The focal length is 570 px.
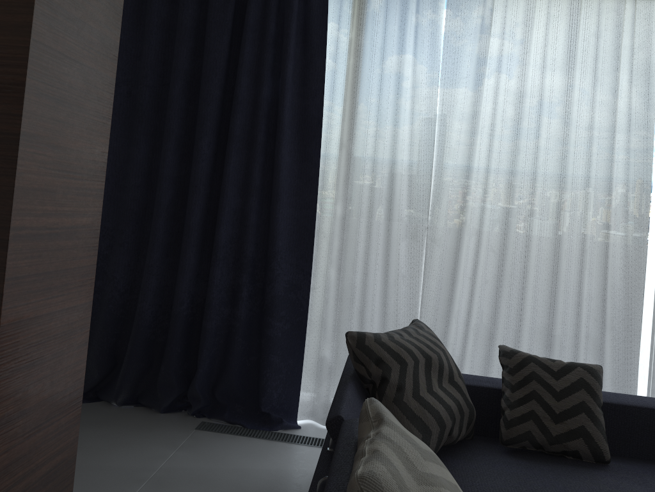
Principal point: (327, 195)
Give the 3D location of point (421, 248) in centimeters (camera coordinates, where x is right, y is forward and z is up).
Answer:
(50, 302, -28)

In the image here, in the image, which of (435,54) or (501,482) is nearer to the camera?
(501,482)

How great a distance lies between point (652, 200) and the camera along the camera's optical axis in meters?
2.99

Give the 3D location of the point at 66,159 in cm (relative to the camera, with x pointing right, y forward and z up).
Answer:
(-78, 169, 11)

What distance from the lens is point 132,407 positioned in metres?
3.08

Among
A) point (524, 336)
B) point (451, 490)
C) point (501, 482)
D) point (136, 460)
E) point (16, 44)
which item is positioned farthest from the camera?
point (524, 336)

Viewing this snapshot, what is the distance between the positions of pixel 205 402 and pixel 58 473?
4.21 feet

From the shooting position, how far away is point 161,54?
10.4 ft

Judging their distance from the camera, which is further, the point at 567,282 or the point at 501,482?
the point at 567,282

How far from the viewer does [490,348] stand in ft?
9.61

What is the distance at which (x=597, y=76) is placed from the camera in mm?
2937

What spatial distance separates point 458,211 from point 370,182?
0.49 metres

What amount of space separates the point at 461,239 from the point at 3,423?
216cm

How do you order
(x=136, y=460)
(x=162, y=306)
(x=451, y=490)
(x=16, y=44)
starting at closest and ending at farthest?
(x=451, y=490)
(x=16, y=44)
(x=136, y=460)
(x=162, y=306)

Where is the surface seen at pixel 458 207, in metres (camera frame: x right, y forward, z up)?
(0.69, 2.98, -0.06)

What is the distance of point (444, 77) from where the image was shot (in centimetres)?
305

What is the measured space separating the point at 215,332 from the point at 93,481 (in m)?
0.95

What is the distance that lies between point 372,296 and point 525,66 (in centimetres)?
146

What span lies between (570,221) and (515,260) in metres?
0.36

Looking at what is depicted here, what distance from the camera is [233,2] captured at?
10.2ft

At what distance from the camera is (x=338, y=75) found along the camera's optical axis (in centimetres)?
312

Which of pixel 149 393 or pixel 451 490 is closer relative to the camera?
pixel 451 490

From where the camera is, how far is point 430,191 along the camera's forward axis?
3.02m
